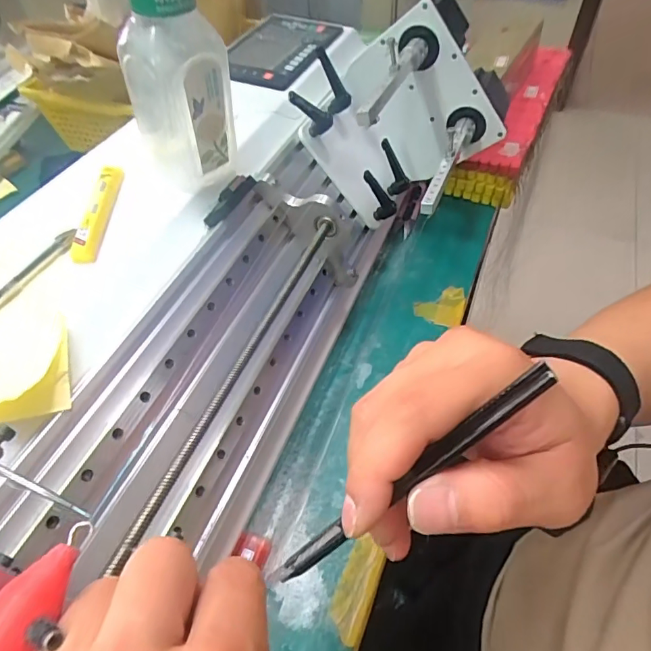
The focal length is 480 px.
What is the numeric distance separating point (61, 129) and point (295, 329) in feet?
1.677

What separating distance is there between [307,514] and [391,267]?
26.3 centimetres

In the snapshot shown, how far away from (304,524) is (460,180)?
41.7 cm

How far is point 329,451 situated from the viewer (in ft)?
1.215

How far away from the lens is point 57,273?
30.3cm

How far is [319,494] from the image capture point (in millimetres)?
350

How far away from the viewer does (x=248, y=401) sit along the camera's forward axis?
32.4 centimetres

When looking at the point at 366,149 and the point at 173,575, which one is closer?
the point at 173,575

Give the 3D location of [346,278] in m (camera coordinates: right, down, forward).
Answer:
(0.018, -0.041, 0.414)

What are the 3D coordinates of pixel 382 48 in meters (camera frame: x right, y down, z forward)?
(0.052, -0.251, 0.434)

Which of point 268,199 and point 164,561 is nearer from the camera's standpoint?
point 164,561

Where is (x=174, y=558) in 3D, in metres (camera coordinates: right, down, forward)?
(-0.049, 0.076, 0.156)

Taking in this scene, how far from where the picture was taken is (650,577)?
27.8 centimetres

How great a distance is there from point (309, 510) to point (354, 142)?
13.22 inches

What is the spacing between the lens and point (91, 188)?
0.350 m

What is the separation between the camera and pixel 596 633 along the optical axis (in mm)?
280

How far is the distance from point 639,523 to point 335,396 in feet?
0.739

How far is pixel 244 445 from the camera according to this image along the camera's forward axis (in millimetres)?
317

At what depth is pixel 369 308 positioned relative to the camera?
1.519ft

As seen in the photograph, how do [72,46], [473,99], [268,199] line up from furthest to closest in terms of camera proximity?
[72,46] → [473,99] → [268,199]

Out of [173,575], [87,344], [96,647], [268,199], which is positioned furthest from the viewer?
[268,199]

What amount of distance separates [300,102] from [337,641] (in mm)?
386

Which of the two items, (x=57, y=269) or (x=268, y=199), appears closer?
(x=57, y=269)
